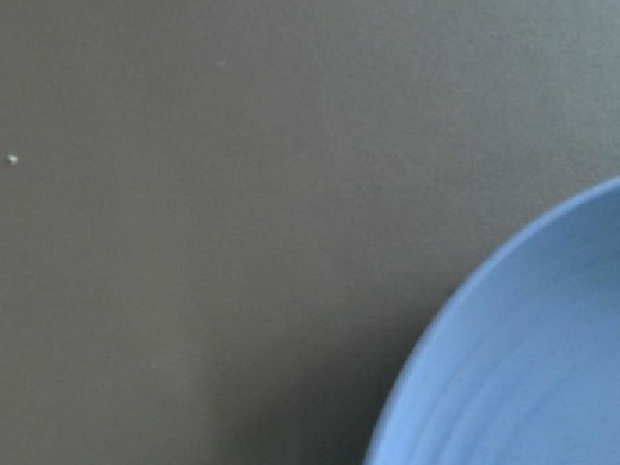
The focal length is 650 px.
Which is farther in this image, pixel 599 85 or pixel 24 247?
pixel 599 85

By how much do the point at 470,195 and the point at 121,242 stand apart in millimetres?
93

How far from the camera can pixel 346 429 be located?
165mm

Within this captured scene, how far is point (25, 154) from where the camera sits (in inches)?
6.00

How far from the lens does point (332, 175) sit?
16.9cm

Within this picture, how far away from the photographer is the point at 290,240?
165 mm

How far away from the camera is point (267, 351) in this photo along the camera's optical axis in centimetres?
16.1

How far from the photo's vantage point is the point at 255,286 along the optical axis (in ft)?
0.532

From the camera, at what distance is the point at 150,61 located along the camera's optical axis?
0.161m

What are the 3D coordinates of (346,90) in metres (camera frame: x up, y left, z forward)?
(0.037, -0.009, 0.172)

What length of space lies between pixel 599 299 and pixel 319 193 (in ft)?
0.271

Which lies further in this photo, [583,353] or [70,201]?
[583,353]

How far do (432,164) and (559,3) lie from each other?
62 mm

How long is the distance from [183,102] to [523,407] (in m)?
0.119

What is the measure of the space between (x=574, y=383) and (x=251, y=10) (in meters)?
0.131

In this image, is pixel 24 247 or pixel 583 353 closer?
pixel 24 247

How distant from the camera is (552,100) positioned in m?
0.186

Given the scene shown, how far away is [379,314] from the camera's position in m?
0.169

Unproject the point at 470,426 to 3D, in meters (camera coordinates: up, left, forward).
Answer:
(-0.051, -0.042, 0.168)

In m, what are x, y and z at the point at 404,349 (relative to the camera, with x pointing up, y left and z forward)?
(-0.031, -0.025, 0.170)

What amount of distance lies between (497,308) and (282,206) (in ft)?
0.205
